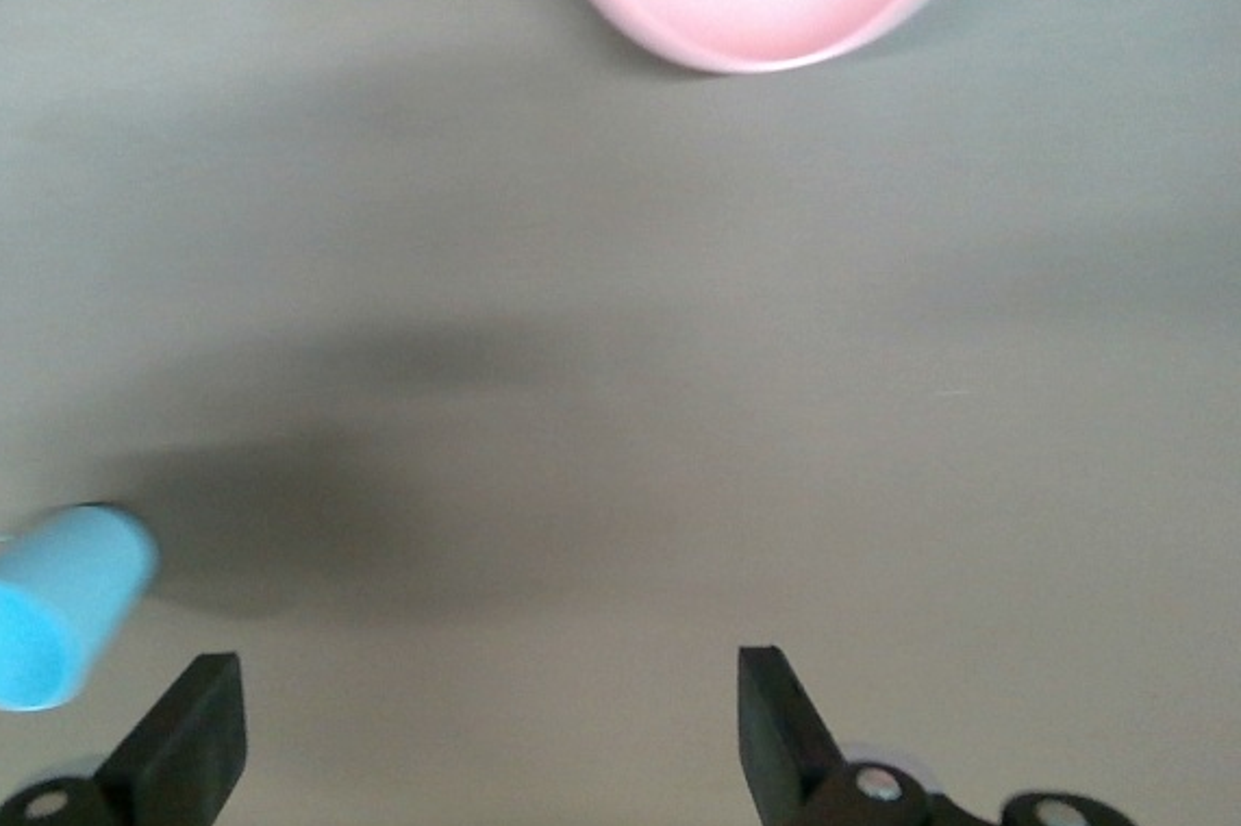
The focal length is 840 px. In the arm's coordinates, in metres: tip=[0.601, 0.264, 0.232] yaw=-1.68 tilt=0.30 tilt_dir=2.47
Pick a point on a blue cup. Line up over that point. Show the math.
Blue cup: at (11, 633)
Spot straight below the gripper: (604, 296)
Error right in the picture: about -0.289 m
Error up in the picture: about -0.162 m
Picture right, in the arm's axes = (cos(yaw), sin(yaw)) = (cos(-1.68), sin(-1.68)) = (-0.109, -0.994)
Picture up, in the arm's axes = (-sin(yaw), cos(yaw)) = (0.994, -0.109)
Move = error right * picture right + error up * picture up = -0.289 * (-0.109, -0.994) + (-0.162) * (0.994, -0.109) = (-0.130, 0.305) m
New position = tip + move = (0.601, 0.264) + (-0.130, 0.305) = (0.471, 0.569) m
Length of the move = sqrt((-0.130)^2 + 0.305^2) = 0.332 m
Already lined up (within 0.02 m)? 0.332 >= 0.02, so no
